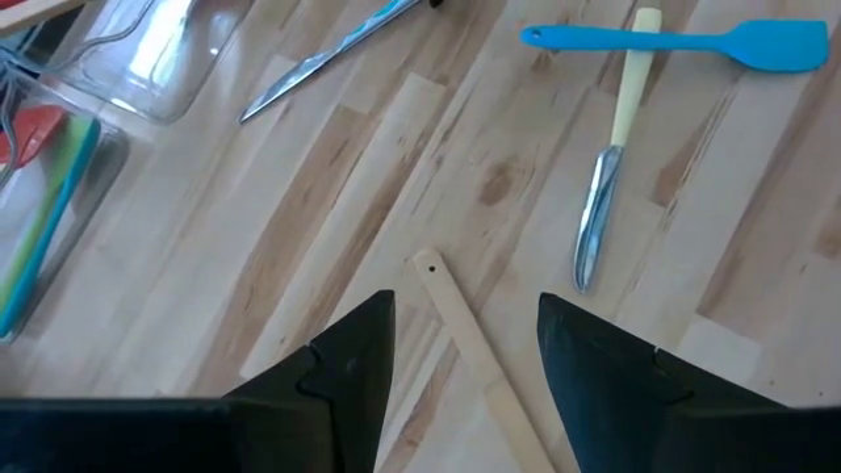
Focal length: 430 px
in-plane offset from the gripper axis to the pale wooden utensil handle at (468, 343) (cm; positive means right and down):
2.1, 11.7
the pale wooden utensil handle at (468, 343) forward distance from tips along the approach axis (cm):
16.4
